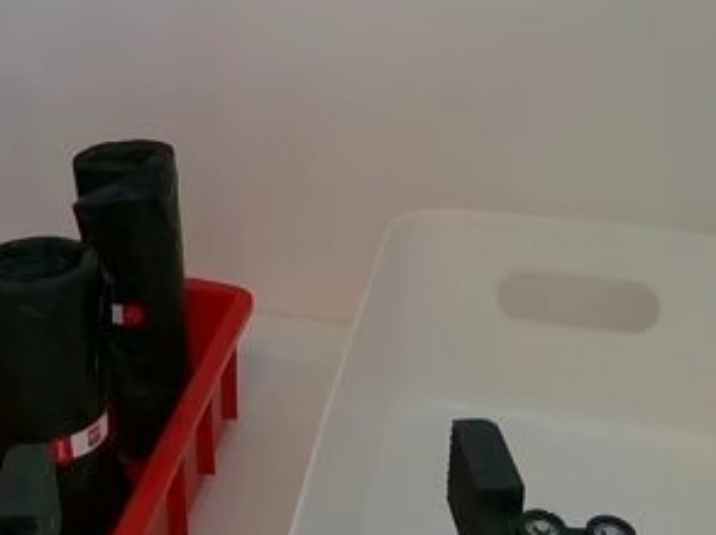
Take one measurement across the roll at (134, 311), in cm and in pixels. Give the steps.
Actual span ≈ 15.5 cm
Edge pixels: (122, 143), (145, 455)
Apparent span = √((145 - 122)² + (455 - 143)²) = 313 px
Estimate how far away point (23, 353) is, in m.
0.342
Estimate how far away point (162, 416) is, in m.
0.469
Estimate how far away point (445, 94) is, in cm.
54.0
